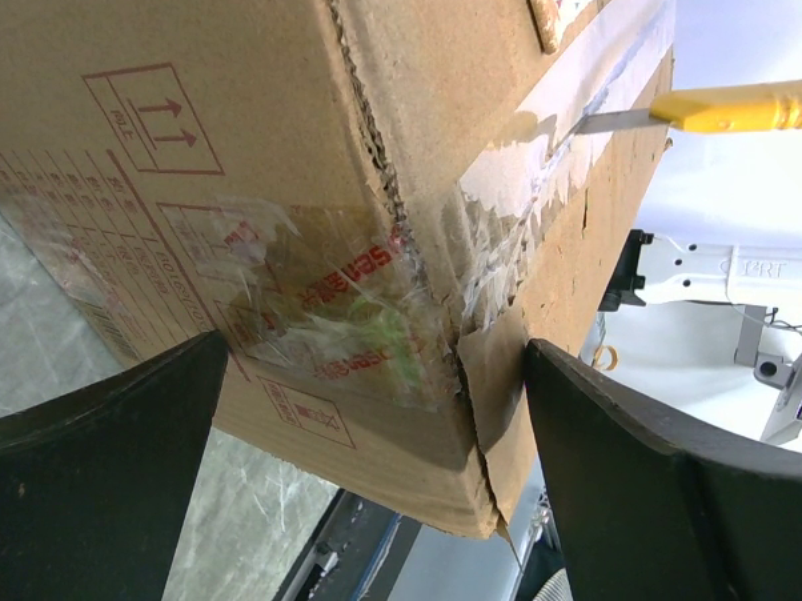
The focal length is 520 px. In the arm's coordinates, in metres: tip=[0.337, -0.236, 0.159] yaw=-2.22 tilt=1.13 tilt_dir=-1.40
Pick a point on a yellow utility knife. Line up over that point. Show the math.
Yellow utility knife: at (788, 104)
Where the gripper would land: (370, 346)
Offset right in the picture ~ 0.055 m
Offset up in the picture ~ 0.067 m
Picture right, in the arm's axes = (cos(yaw), sin(yaw)) = (cos(-2.22), sin(-2.22)) = (-0.605, -0.797)
Picture up, in the arm's axes = (-sin(yaw), cos(yaw)) = (0.797, -0.605)
Move = offset right * picture right + offset up * picture up = 0.055 * (-0.605, -0.797) + 0.067 * (0.797, -0.605) = (0.020, -0.084) m
Goal = tip + move = (0.337, -0.236) + (0.020, -0.084) = (0.357, -0.320) m
Length of the move = sqrt(0.020**2 + (-0.084)**2) = 0.086 m
Already lined up (within 0.02 m)? 0.086 >= 0.02, so no
